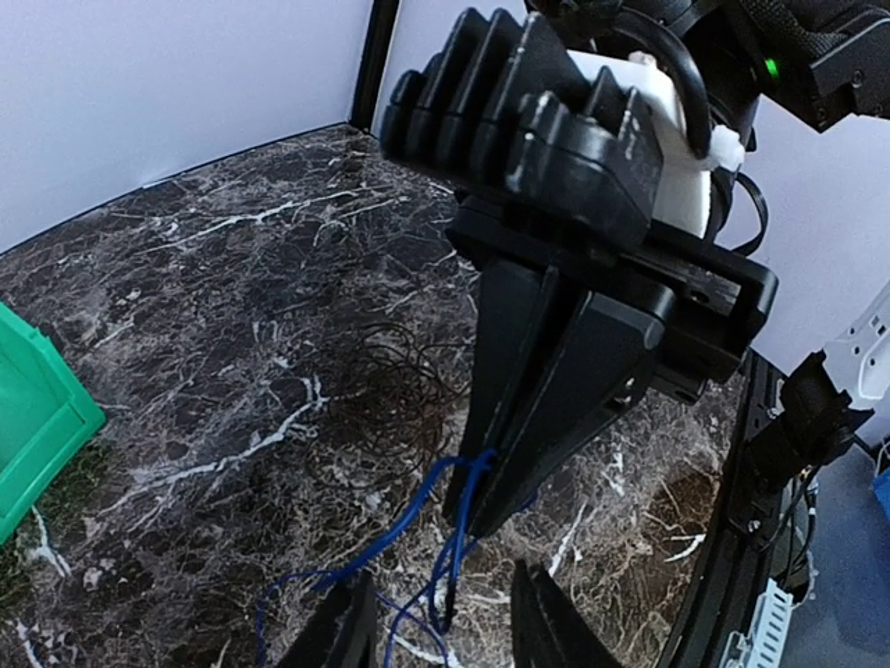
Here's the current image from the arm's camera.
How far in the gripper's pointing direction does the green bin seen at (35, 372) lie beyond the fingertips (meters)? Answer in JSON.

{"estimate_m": 0.169}

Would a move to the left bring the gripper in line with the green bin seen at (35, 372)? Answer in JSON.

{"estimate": true}

